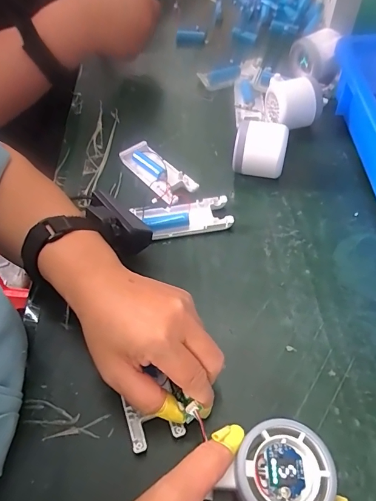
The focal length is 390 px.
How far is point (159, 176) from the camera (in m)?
0.450
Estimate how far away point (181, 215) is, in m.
0.406
